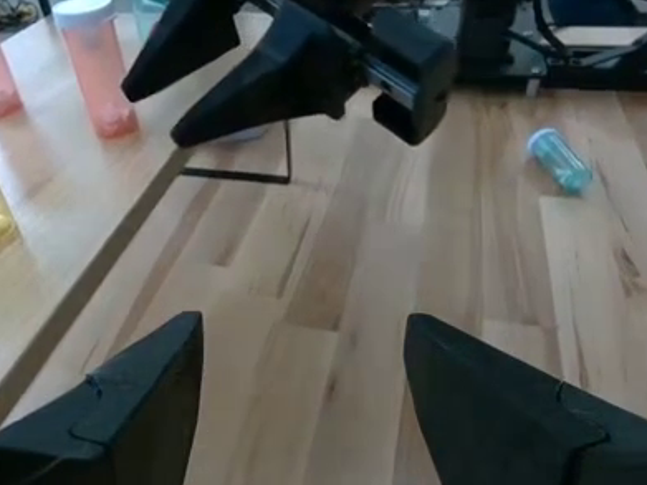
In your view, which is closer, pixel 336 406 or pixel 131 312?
pixel 336 406

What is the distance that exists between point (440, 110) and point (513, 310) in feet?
0.521

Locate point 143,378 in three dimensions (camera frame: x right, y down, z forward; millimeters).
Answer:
(-25, 19, 72)

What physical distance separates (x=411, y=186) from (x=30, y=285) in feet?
1.135

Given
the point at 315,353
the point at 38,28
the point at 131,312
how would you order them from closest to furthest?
the point at 315,353
the point at 131,312
the point at 38,28

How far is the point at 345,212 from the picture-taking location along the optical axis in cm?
44.2

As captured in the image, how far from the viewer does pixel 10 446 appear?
2.09 inches

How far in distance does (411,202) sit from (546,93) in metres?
0.244

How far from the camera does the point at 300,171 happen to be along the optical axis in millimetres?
489

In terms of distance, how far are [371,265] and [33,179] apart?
236 mm

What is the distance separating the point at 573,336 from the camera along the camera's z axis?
13.50 inches

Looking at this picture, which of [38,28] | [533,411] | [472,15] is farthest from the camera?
[472,15]

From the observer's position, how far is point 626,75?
578mm

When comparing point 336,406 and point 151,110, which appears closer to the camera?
point 151,110

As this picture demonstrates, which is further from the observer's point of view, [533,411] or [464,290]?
[464,290]

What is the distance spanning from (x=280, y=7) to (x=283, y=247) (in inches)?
7.86

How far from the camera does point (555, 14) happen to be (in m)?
0.635

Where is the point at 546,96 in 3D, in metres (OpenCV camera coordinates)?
(0.229, -0.151, 0.583)

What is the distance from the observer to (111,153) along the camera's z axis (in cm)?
24.5

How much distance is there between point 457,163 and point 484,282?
15.0cm

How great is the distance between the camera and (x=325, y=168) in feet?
1.617

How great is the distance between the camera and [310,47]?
236 millimetres

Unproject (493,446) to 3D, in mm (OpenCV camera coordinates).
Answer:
(24, 29, 78)
